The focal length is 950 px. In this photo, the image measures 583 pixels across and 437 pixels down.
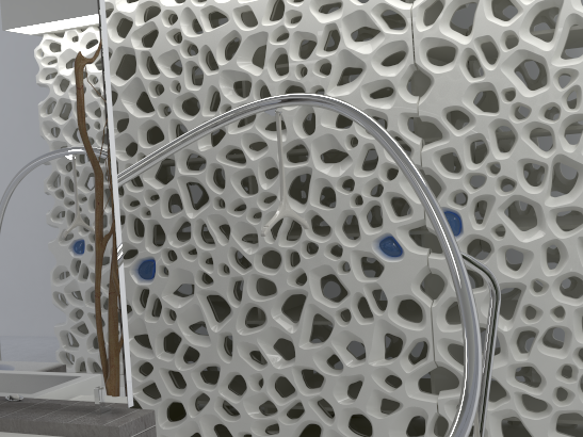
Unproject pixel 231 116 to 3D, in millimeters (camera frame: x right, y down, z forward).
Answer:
(-283, -482, 4457)

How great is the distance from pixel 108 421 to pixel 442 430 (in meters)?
2.81

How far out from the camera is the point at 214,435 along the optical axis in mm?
5429

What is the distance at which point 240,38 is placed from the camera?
5191 millimetres

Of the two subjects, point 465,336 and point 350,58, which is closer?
point 465,336

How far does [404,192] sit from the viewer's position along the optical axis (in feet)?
15.8

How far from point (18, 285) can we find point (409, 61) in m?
2.49

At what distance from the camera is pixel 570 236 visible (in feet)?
14.8

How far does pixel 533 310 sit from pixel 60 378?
302cm

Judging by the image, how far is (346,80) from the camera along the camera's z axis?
6151 millimetres

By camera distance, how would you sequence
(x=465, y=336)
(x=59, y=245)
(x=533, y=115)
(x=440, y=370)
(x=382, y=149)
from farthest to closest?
(x=440, y=370) > (x=382, y=149) > (x=533, y=115) > (x=465, y=336) > (x=59, y=245)

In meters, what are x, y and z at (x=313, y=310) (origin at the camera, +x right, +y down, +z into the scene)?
(0.12, 0.50, 5.11)

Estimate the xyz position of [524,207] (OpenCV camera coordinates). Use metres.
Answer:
(1.66, -0.08, 6.84)

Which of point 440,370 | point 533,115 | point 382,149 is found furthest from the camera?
point 440,370

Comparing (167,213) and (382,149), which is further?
(167,213)

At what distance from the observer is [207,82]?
5.25 m

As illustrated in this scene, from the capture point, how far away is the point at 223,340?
5364mm

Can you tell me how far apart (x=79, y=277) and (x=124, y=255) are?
106 inches

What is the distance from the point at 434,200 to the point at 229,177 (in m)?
1.82

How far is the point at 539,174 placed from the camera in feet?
18.7

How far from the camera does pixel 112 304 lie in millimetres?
2891

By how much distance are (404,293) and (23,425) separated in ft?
7.95

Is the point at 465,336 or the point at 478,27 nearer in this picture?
the point at 465,336
